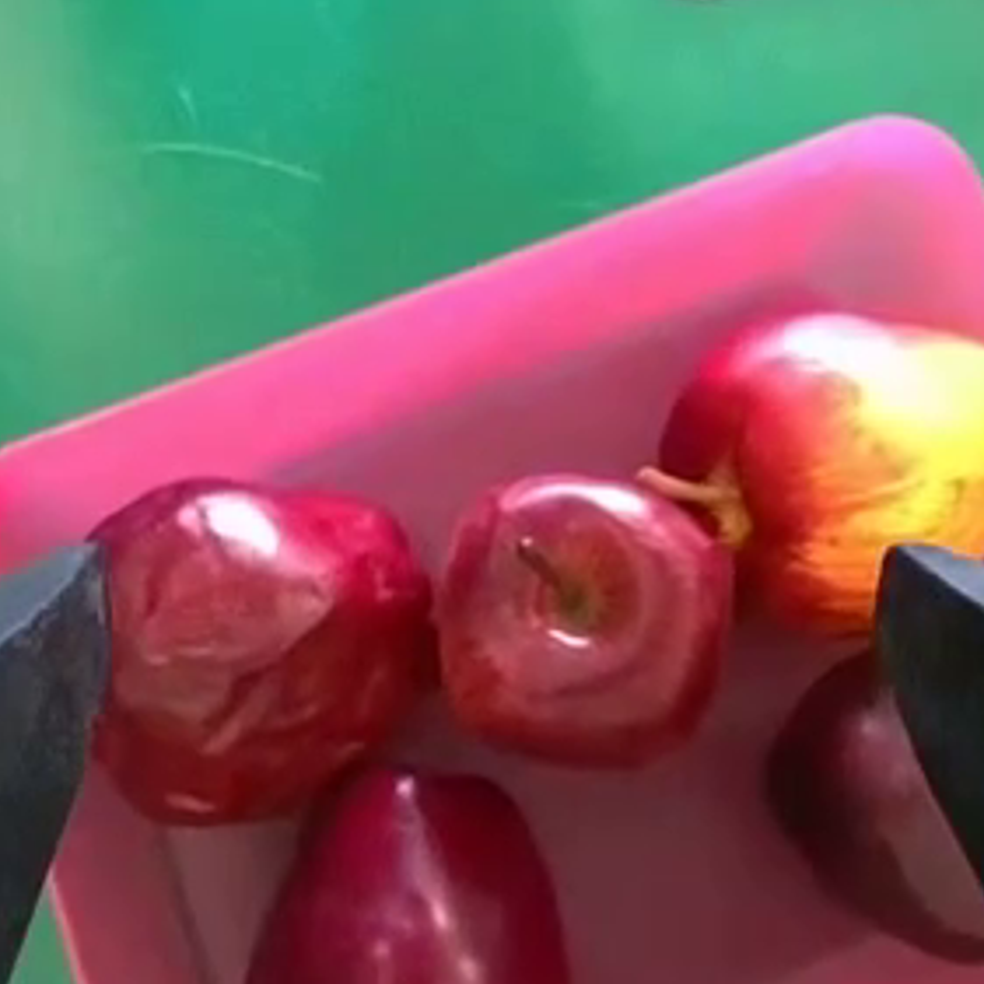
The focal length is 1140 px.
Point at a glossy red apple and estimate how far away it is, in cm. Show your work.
Pixel: (407, 957)
Endpoints: (271, 908), (558, 908)
Apparent size = 558 - 271 = 287 px
Actual size: about 6.1 cm
Distance from the camera = focal length * actual size / apparent size = 1140 * 6.1 / 287 = 24.2 cm
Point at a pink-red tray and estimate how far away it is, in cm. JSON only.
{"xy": [502, 379], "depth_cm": 31.2}
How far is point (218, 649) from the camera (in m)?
0.233
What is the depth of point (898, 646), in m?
0.105
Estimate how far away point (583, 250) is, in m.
0.278
